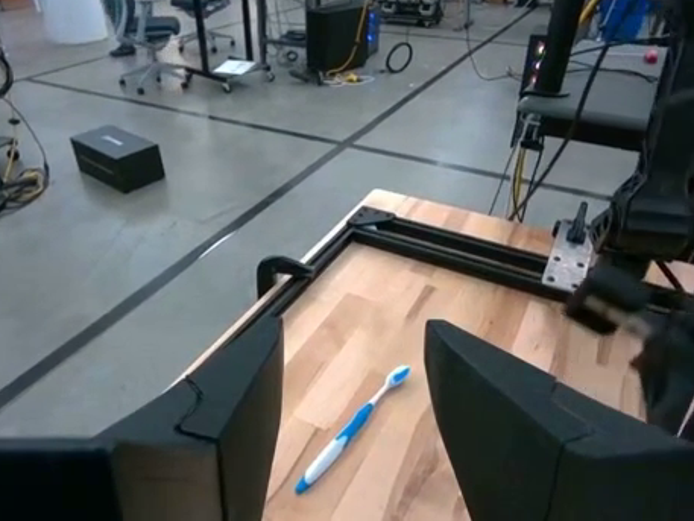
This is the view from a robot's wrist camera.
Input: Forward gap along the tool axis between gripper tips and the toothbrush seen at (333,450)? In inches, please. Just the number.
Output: 11
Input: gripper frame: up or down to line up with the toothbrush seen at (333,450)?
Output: down
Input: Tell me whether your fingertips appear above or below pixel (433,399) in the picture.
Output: above
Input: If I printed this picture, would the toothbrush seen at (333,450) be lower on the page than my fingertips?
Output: yes
